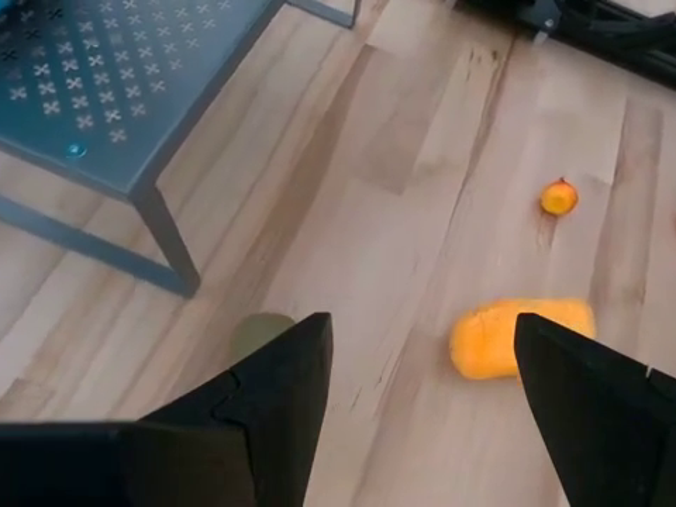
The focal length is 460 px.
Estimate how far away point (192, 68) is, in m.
0.22
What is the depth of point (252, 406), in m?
0.06
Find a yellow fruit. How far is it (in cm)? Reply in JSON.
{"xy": [483, 357], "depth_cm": 31.0}
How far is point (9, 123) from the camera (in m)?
0.19
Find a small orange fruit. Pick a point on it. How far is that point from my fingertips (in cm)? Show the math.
Where the fingertips would meet: at (427, 337), depth ≈ 11.0 cm
Small orange fruit: at (558, 195), depth ≈ 39.6 cm
Ahead = object depth - fingertip depth = 39.6 - 11.0 = 28.6 cm
Right of the fingertips ≈ 14.0 cm
Down from the fingertips ≈ -7.4 cm
Straight-line distance = sqrt(ahead^2 + right^2 + down^2) = sqrt(28.6^2 + 14.0^2 + (-7.4)^2) = 32.7 cm
